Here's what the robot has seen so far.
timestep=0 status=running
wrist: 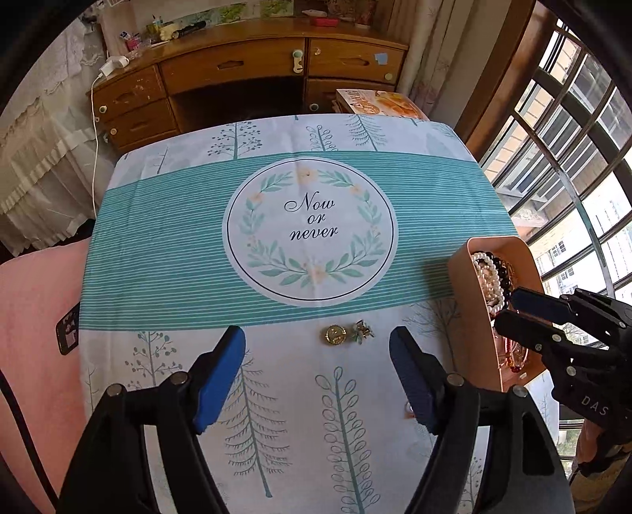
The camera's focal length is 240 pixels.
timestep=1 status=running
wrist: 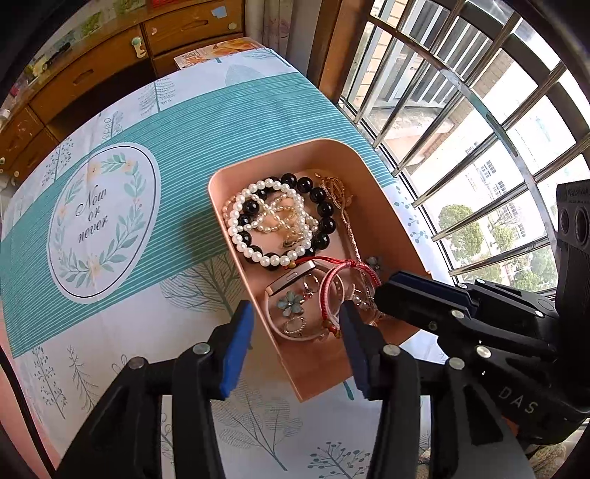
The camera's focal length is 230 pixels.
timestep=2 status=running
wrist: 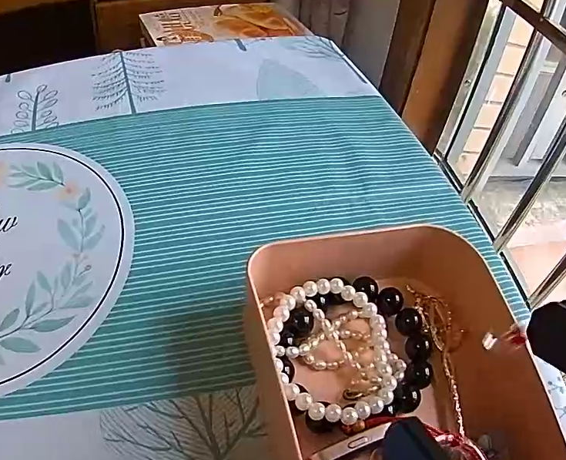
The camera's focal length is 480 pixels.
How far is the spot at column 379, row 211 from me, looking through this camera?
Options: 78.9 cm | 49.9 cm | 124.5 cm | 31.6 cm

31.6 cm

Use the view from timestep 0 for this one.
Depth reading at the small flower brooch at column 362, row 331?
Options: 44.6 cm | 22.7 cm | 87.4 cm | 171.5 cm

22.7 cm

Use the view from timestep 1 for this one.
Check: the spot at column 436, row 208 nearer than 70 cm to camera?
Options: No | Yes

No

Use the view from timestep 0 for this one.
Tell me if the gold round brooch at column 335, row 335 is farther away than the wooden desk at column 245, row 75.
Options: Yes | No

No

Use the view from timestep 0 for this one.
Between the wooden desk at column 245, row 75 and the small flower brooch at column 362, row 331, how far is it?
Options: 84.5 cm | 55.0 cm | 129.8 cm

84.5 cm

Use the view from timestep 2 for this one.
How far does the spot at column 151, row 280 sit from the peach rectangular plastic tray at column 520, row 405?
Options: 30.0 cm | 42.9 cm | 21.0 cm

21.0 cm

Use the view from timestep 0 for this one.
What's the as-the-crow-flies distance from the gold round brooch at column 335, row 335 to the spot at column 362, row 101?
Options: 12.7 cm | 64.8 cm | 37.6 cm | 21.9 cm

64.8 cm

